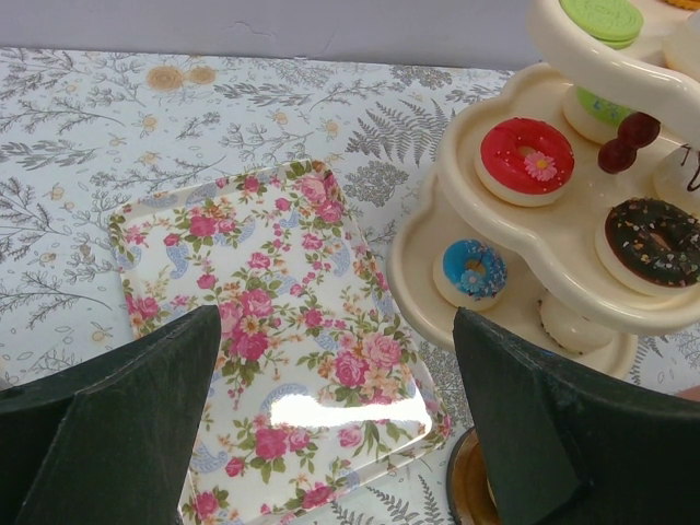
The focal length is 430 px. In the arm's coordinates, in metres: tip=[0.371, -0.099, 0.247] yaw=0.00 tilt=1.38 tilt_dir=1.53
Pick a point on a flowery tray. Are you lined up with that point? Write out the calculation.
Flowery tray: at (322, 404)
Where the gripper would land if lowered vertically: (294, 419)
Gap right in the image: about 0.021 m
Gap up in the image: about 0.012 m
Image right, in the arm's axes = (cos(yaw), sin(yaw)) = (cos(0.00), sin(0.00)) = (1.000, 0.000)
Image up, in the arm's axes = (-sin(yaw), cos(yaw)) = (0.000, 1.000)
Move = gap right * image right + gap up * image up = 0.021 * (1.000, 0.000) + 0.012 * (0.000, 1.000) = (0.021, 0.012) m
New position = tip + move = (0.371, -0.099) + (0.021, 0.012) = (0.392, -0.087) m
Distance to move = sqrt(0.021^2 + 0.012^2) = 0.024 m
Lined up (within 0.02 m)? 0.024 >= 0.02, so no
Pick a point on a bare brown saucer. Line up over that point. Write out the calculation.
Bare brown saucer: at (473, 508)
Where the gripper would land if lowered vertically: (294, 419)
Gap right in the image: about 0.138 m
Gap up in the image: about -0.063 m
Image right, in the arm's axes = (cos(yaw), sin(yaw)) = (cos(0.00), sin(0.00)) = (1.000, 0.000)
Image up, in the arm's axes = (-sin(yaw), cos(yaw)) = (0.000, 1.000)
Move = gap right * image right + gap up * image up = 0.138 * (1.000, 0.000) + (-0.063) * (0.000, 1.000) = (0.138, -0.063) m
New position = tip + move = (0.371, -0.099) + (0.138, -0.063) = (0.509, -0.162) m
Distance to move = sqrt(0.138^2 + (-0.063)^2) = 0.152 m
Lined up before moving (within 0.02 m)? 0.152 >= 0.02, so no
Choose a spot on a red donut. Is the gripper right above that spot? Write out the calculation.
Red donut: at (536, 172)
Where the gripper would land if lowered vertically: (294, 419)
Gap right in the image: about 0.139 m
Gap up in the image: about 0.132 m
Image right, in the arm's axes = (cos(yaw), sin(yaw)) = (cos(0.00), sin(0.00)) = (1.000, 0.000)
Image up, in the arm's axes = (-sin(yaw), cos(yaw)) = (0.000, 1.000)
Move = gap right * image right + gap up * image up = 0.139 * (1.000, 0.000) + 0.132 * (0.000, 1.000) = (0.139, 0.132) m
New position = tip + move = (0.371, -0.099) + (0.139, 0.132) = (0.510, 0.033) m
Distance to move = sqrt(0.139^2 + 0.132^2) = 0.192 m
Lined up (within 0.02 m)? 0.192 >= 0.02, so no
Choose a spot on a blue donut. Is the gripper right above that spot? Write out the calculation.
Blue donut: at (479, 287)
Where the gripper would land if lowered vertically: (294, 419)
Gap right in the image: about 0.154 m
Gap up in the image: about 0.110 m
Image right, in the arm's axes = (cos(yaw), sin(yaw)) = (cos(0.00), sin(0.00)) = (1.000, 0.000)
Image up, in the arm's axes = (-sin(yaw), cos(yaw)) = (0.000, 1.000)
Move = gap right * image right + gap up * image up = 0.154 * (1.000, 0.000) + 0.110 * (0.000, 1.000) = (0.154, 0.110) m
New position = tip + move = (0.371, -0.099) + (0.154, 0.110) = (0.525, 0.011) m
Distance to move = sqrt(0.154^2 + 0.110^2) = 0.189 m
Lined up (within 0.02 m)? 0.189 >= 0.02, so no
